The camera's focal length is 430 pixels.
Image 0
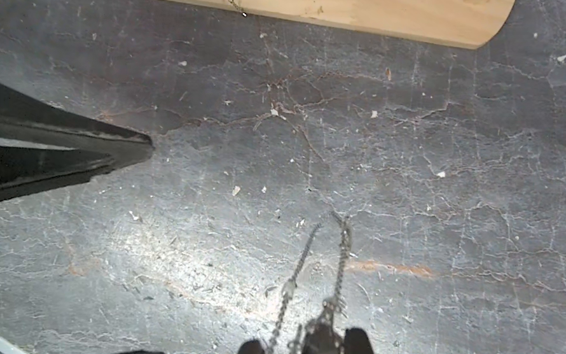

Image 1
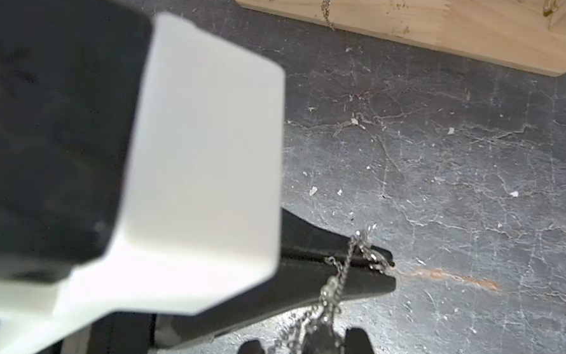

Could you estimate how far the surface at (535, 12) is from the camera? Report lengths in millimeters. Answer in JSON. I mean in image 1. {"estimate_mm": 252}
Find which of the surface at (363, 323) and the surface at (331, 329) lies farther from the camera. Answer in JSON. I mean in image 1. {"estimate": "surface at (363, 323)"}
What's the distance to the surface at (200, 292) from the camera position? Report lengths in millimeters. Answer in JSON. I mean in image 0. {"estimate_mm": 296}
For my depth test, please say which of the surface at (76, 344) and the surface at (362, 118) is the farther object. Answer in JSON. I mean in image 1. {"estimate": "surface at (362, 118)"}
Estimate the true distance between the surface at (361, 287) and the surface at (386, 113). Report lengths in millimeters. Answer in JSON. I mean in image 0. {"estimate_mm": 102}
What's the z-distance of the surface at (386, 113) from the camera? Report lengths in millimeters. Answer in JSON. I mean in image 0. {"estimate_mm": 264}
